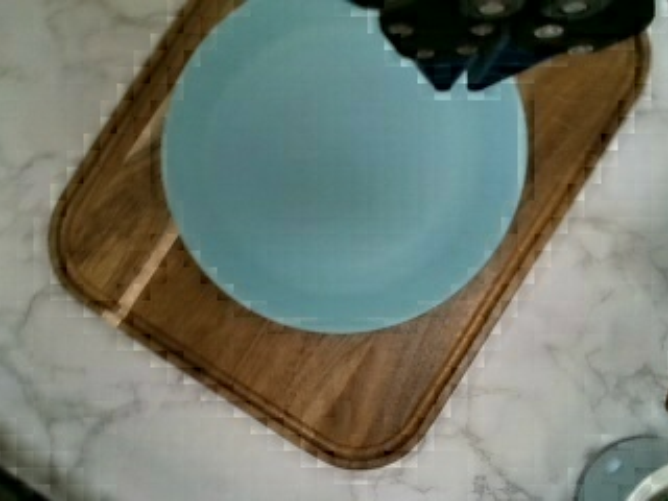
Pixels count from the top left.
Length of the straight line joining the spot at pixel (447, 241) and the wooden board at (343, 397) (metres)? Roughly 0.135 metres.
camera to the blue plate at (343, 178) distance pls
Use metres. Roughly 0.462 metres.
Next, the distance between the blue plate at (343, 178) and the spot at pixel (422, 309). Use metres. Roughly 0.109 metres.
How far is the spot at pixel (30, 24) located from the spot at pixel (159, 445) (metres)? Roughly 0.340 metres.
Quick one: depth of the wooden board at (343, 397) (metres)? Roughly 0.465 metres.
What distance is the spot at pixel (159, 445) from the camera at (metres)? Roughly 0.475 metres.
